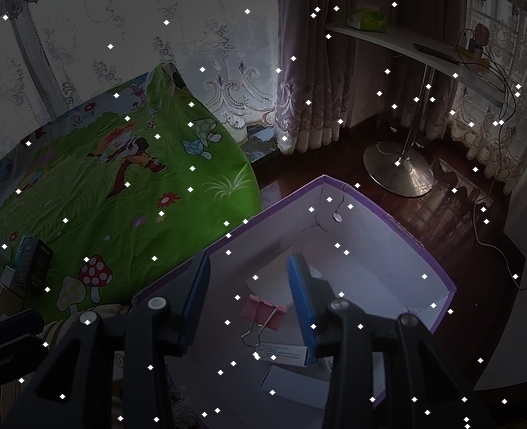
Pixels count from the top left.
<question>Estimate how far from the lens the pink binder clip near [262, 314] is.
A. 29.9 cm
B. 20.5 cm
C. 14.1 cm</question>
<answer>A. 29.9 cm</answer>
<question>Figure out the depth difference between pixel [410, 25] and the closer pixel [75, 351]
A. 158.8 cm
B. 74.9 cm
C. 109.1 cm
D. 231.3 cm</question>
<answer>B. 74.9 cm</answer>
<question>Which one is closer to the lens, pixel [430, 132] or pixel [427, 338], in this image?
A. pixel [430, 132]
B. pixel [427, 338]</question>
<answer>B. pixel [427, 338]</answer>
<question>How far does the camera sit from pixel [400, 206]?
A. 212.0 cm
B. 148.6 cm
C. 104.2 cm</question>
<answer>C. 104.2 cm</answer>
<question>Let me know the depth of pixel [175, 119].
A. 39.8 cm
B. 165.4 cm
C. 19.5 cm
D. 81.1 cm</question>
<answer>A. 39.8 cm</answer>
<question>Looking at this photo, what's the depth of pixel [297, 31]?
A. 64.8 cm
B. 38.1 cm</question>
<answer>A. 64.8 cm</answer>
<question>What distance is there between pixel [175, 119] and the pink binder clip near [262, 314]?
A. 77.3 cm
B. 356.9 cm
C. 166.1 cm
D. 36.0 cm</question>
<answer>D. 36.0 cm</answer>
